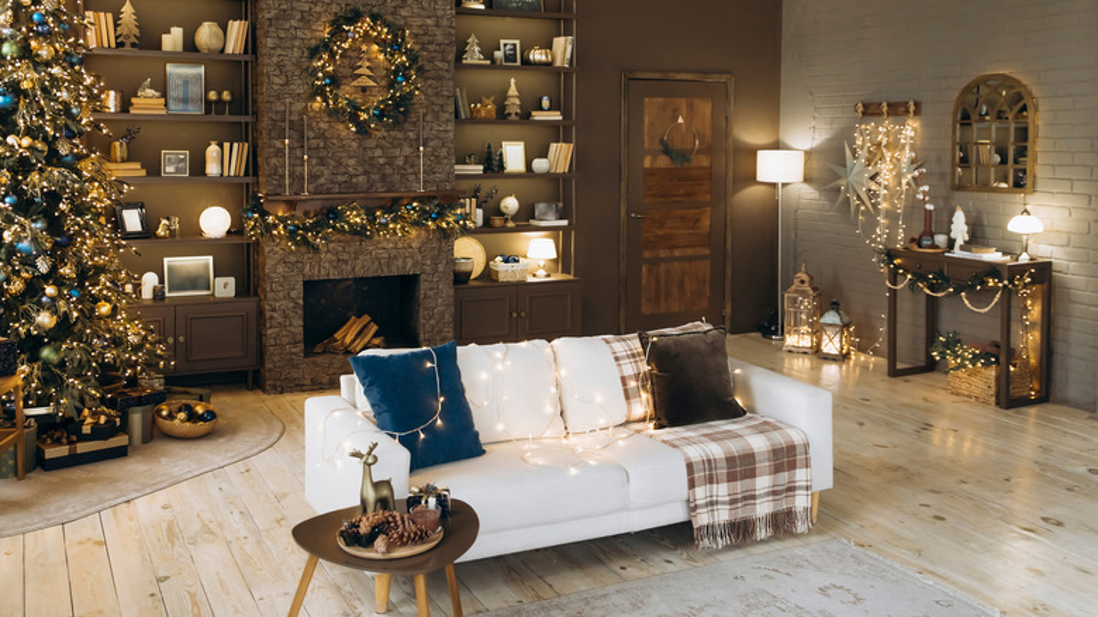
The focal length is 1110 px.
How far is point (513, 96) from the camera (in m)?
8.188
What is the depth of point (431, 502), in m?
3.617
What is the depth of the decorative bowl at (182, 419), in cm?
612.9
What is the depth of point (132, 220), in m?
7.070
